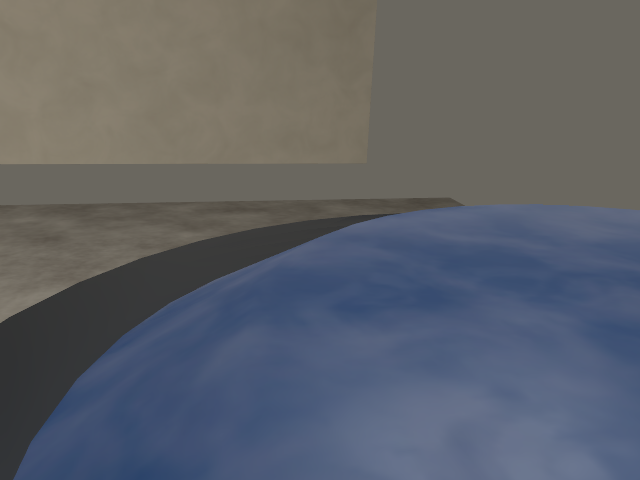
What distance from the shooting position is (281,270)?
0.245 meters

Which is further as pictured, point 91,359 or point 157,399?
point 91,359

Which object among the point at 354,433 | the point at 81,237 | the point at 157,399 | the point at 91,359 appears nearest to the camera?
the point at 354,433

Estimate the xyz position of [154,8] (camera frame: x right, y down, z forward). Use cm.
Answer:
(-137.1, -191.7, 494.0)

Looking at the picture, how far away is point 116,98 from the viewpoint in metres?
5.078

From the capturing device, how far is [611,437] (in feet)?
0.473

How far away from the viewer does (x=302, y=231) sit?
0.439m

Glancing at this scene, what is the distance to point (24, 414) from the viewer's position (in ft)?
0.690

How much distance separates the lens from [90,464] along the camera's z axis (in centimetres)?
16.5

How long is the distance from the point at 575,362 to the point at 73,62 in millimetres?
5398

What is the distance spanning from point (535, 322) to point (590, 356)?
25mm

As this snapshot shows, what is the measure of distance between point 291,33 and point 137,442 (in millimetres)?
5435

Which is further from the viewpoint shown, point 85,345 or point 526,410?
point 85,345

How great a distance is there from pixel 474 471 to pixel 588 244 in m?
0.202

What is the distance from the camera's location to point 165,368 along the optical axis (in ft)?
0.643

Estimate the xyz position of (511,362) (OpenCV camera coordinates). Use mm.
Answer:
(57, 37, 178)

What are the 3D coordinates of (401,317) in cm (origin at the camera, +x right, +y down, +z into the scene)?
(2.8, 2.7, 20.6)

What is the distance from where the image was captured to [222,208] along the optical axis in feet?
12.913

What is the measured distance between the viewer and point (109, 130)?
5142 millimetres

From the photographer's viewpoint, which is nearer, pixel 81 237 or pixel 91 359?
pixel 91 359

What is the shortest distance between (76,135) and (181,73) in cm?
103.9

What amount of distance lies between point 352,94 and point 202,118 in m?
1.398

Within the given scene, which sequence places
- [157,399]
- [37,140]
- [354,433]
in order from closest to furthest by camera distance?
[354,433] < [157,399] < [37,140]
